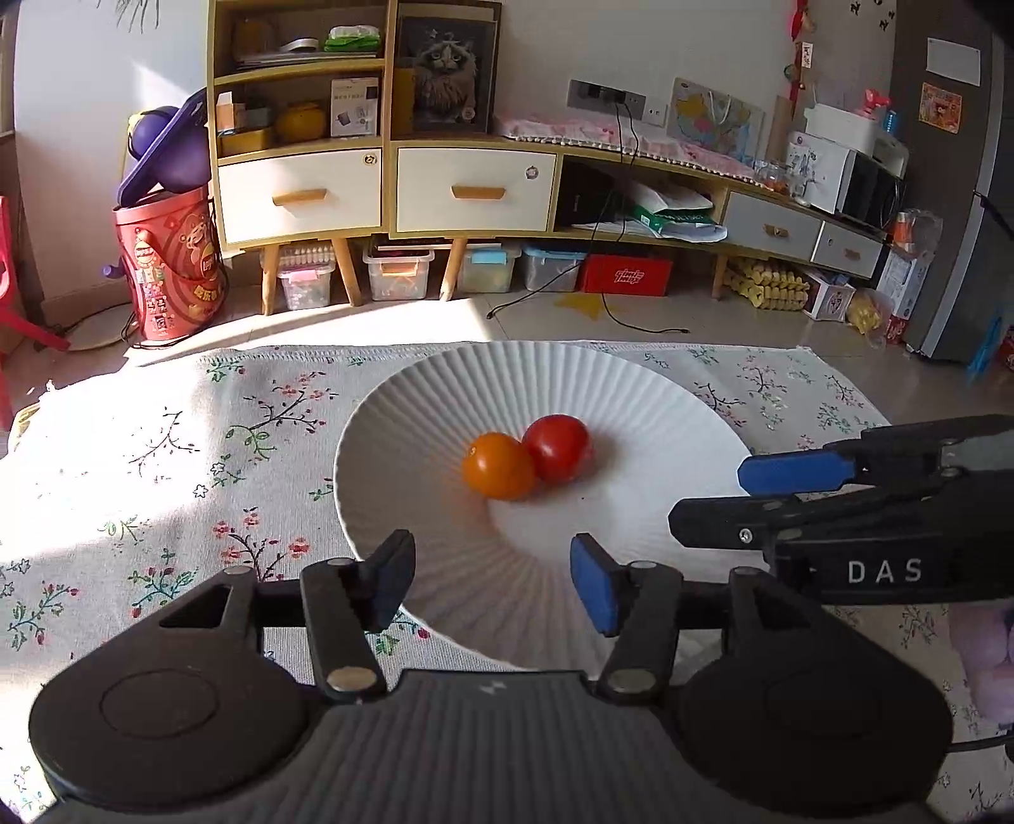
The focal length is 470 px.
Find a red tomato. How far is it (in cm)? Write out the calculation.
Location: (558, 442)
Endpoints: (546, 416), (573, 478)
Span in the image = √((573 − 546)² + (478 − 416)²) = 68 px
Real span ≈ 3.5 cm
Distance from the camera = focal length × real span ÷ span in the image = 470 × 3.5 ÷ 68 = 24.2 cm
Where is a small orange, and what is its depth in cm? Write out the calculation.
Location: (498, 468)
Endpoints: (468, 451), (535, 485)
Span in the image = √((535 − 468)² + (485 − 451)²) = 75 px
Real span ≈ 3.7 cm
Distance from the camera = focal length × real span ÷ span in the image = 470 × 3.7 ÷ 75 = 23.2 cm
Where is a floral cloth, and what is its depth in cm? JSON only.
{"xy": [142, 482], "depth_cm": 22.0}
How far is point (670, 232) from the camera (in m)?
1.131
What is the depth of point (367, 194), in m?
0.911
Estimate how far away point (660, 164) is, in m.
1.038
